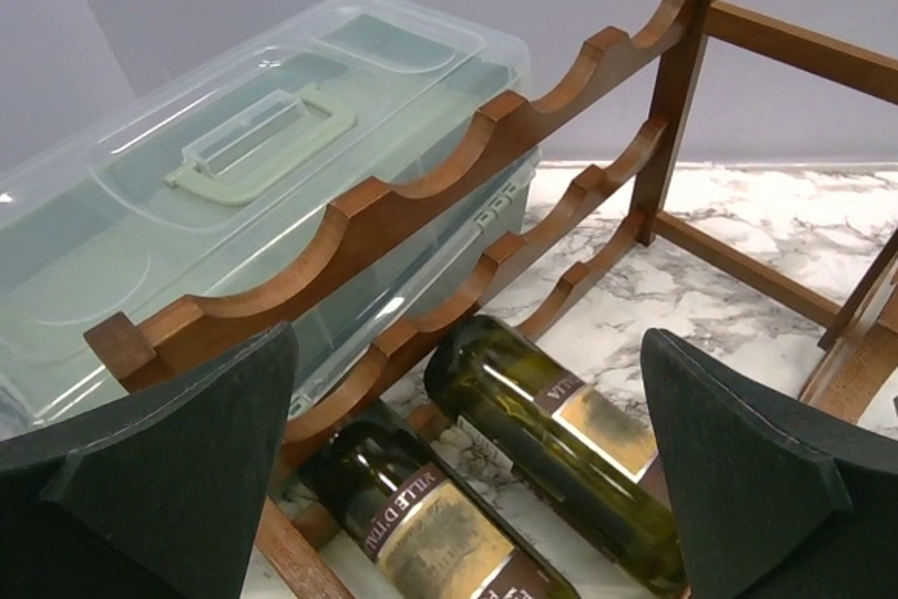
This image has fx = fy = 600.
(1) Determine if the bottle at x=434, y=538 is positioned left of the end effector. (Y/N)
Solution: Y
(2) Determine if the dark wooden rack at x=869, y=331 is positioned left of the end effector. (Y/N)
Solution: N
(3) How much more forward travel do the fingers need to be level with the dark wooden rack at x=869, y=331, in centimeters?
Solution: ~4.3 cm
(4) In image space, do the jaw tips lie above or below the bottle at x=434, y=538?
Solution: above
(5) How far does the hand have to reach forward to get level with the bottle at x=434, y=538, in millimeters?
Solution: ~19 mm
